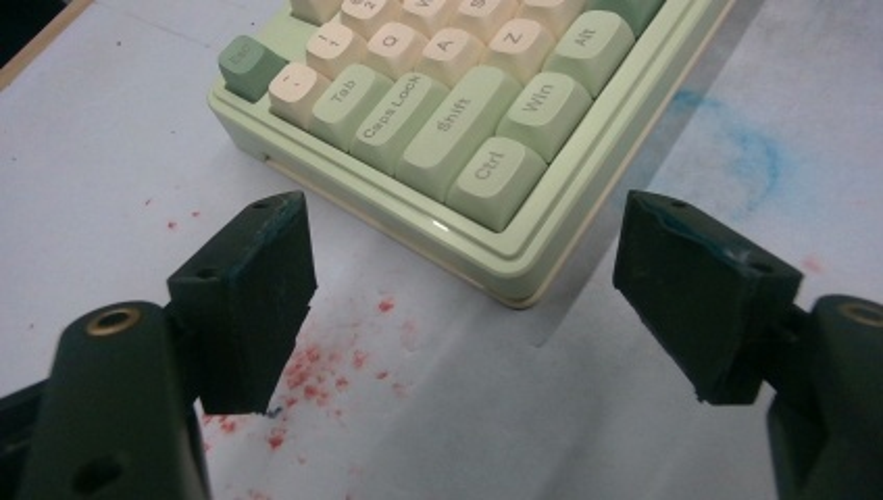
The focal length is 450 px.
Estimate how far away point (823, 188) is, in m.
0.12
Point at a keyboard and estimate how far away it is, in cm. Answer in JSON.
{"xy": [459, 113], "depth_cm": 12.4}
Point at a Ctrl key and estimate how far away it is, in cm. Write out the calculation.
Pixel: (494, 182)
Edge pixels: (471, 218), (521, 144)
Apparent size = √((521 − 471)² + (218 − 144)²) = 89 px
Physical size ≈ 2.3 cm
Depth = focal length × physical size ÷ apparent size = 450 × 2.3 ÷ 89 = 11.6 cm
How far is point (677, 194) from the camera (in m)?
0.13
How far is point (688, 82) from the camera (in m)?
0.14
